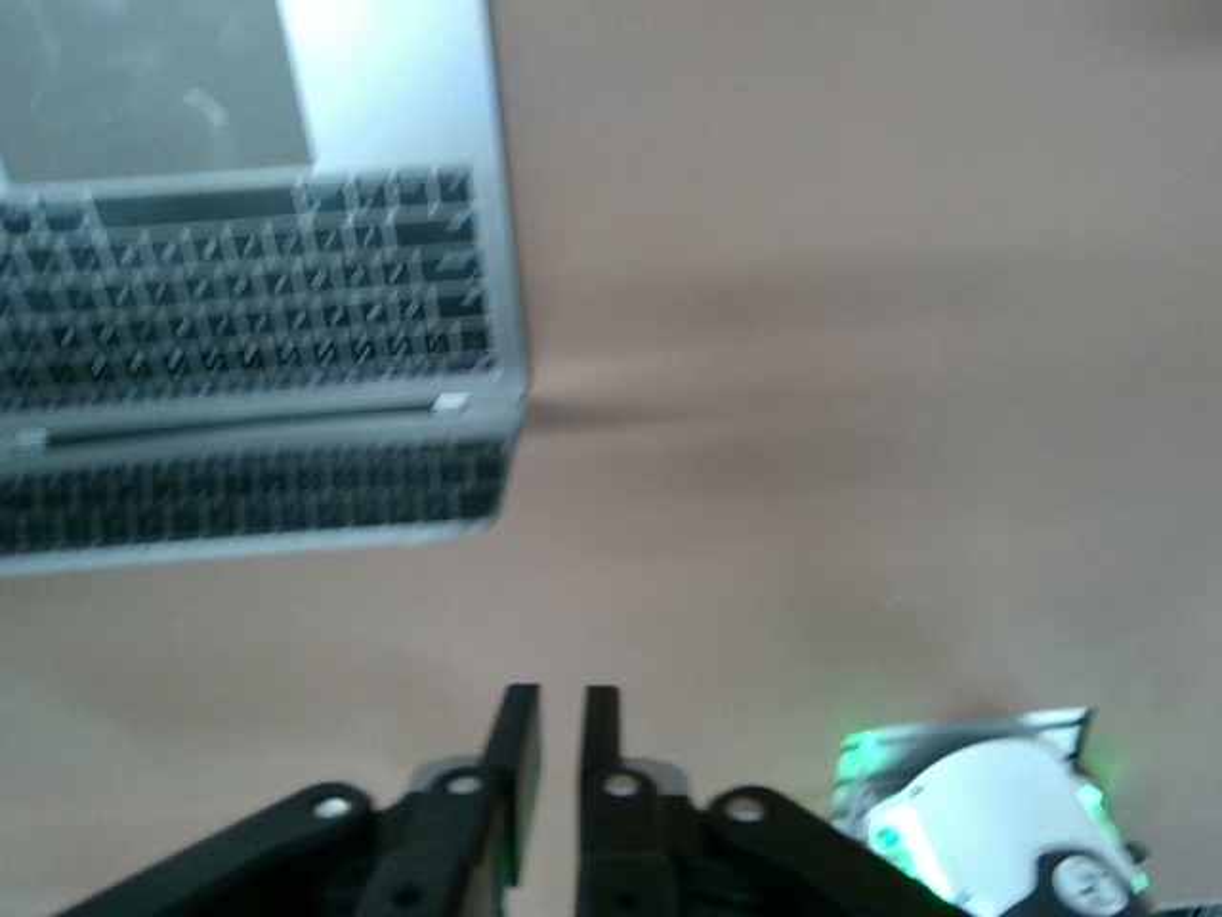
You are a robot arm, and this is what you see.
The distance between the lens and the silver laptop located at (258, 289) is 14.1 in.
